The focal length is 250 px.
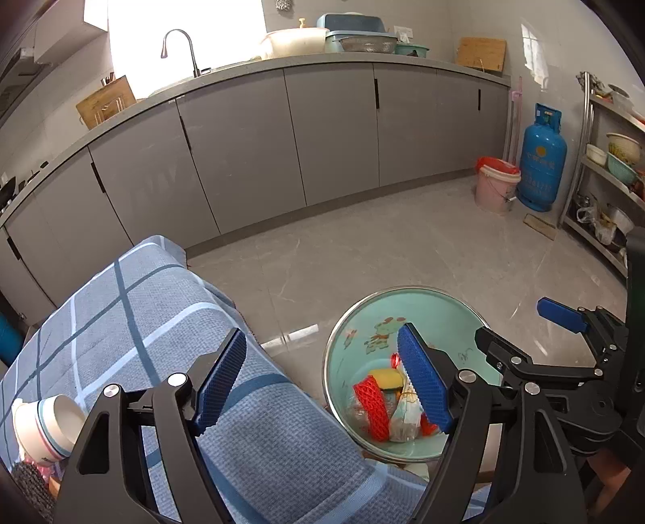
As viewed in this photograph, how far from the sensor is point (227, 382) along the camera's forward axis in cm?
9.0

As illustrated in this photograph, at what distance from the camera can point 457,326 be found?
302 millimetres

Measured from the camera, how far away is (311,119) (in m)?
0.906

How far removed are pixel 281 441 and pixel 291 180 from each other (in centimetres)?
105.3

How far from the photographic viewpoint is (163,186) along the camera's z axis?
2.747 feet

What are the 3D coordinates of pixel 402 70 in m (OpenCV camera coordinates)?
(0.392, -0.913, 0.857)

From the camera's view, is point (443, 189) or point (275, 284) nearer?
point (275, 284)

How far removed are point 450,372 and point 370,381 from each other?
0.314 m

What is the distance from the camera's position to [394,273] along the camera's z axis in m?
0.899

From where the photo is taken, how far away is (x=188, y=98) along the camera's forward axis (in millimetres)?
671

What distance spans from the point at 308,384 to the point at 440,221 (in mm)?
945

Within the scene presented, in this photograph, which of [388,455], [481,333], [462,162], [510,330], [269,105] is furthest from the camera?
[462,162]

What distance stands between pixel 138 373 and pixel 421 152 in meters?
1.444

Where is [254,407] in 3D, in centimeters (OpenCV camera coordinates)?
(-4.3, 9.4, 14.2)

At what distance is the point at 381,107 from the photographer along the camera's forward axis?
959mm

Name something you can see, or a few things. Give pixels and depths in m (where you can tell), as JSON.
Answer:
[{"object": "cup", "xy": [48, 427]}, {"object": "cloth-covered counter", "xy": [133, 306], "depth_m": 0.224}]

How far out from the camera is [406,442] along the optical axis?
0.870 feet

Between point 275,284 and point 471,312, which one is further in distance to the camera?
point 275,284
